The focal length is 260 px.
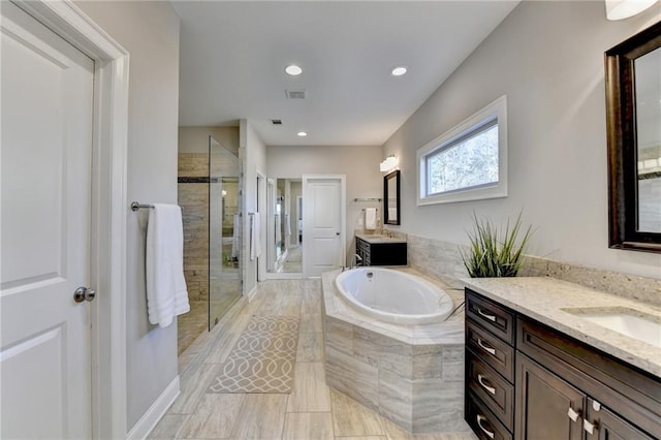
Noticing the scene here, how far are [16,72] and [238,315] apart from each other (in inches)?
113

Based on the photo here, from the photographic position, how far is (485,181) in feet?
7.13

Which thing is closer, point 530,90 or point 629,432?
point 629,432

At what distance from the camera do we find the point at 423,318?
5.74 feet

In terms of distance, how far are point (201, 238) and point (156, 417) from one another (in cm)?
236

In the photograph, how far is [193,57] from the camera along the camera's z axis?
223cm

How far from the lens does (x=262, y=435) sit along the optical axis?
1.46m

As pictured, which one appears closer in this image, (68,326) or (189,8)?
(68,326)

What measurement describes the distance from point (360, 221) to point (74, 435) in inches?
173

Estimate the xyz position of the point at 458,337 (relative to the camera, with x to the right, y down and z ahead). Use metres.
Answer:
(0.78, 0.71, 1.58)

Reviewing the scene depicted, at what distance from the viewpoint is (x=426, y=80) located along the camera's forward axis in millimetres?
2617

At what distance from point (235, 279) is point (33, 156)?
271 cm

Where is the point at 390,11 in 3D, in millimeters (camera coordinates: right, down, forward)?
(400, -1379, 1716)

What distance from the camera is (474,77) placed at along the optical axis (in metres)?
2.17

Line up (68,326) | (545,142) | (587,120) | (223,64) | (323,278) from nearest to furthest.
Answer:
(68,326) → (587,120) → (545,142) → (223,64) → (323,278)

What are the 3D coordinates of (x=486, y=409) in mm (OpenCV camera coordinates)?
(783, 948, 1296)

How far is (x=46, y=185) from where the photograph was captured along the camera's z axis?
39.4 inches

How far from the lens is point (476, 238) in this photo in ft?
6.90

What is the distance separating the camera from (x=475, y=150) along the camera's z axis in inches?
91.4

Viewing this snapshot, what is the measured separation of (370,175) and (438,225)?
247 cm

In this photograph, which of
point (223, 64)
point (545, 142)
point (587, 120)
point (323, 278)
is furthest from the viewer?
point (323, 278)

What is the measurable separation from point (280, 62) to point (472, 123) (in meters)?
1.74

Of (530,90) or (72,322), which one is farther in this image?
(530,90)
